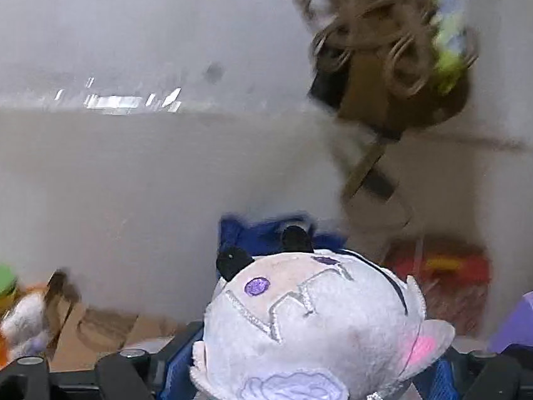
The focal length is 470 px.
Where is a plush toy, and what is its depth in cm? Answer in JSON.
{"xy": [308, 344], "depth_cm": 11.4}
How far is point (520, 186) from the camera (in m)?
1.056
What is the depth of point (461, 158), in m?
1.006
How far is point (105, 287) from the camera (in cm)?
93.6
